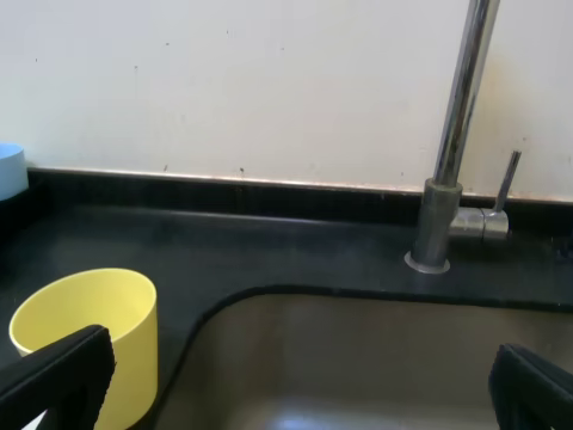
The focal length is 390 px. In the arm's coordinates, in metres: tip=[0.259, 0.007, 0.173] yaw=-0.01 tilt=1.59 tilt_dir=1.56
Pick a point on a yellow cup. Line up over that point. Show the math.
Yellow cup: at (103, 296)
Going straight down, the gripper lands: below the picture
Gap right in the picture ≈ -0.136 m
Gap up in the picture ≈ 0.137 m
Picture right, in the arm's axes = (cos(yaw), sin(yaw)) = (cos(-0.01), sin(-0.01)) = (1.000, -0.010)
Picture up, in the arm's axes = (-sin(yaw), cos(yaw)) = (0.010, 1.000)
Move = gap right · picture right + gap up · picture up = -0.136 · (1.000, -0.010) + 0.137 · (0.010, 1.000) = (-0.135, 0.138) m
New position = tip + move = (0.259, 0.007) + (-0.135, 0.138) = (0.124, 0.145) m
Length of the move = √((-0.135)² + 0.138²) = 0.193 m
Lined up before moving (within 0.02 m)? 0.193 ≥ 0.02, so no
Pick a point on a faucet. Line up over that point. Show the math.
Faucet: at (448, 220)
Going straight down, the gripper lands: below the picture
Gap right in the picture ≈ 0.143 m
Gap up in the picture ≈ 0.281 m
Picture right, in the arm's axes = (cos(yaw), sin(yaw)) = (cos(-0.01), sin(-0.01)) = (1.000, -0.010)
Picture up, in the arm's axes = (-sin(yaw), cos(yaw)) = (0.010, 1.000)
Move = gap right · picture right + gap up · picture up = 0.143 · (1.000, -0.010) + 0.281 · (0.010, 1.000) = (0.146, 0.280) m
New position = tip + move = (0.259, 0.007) + (0.146, 0.280) = (0.405, 0.287) m
Length of the move = √(0.146² + 0.280²) = 0.316 m
Lined up before moving (within 0.02 m)? 0.316 ≥ 0.02, so no
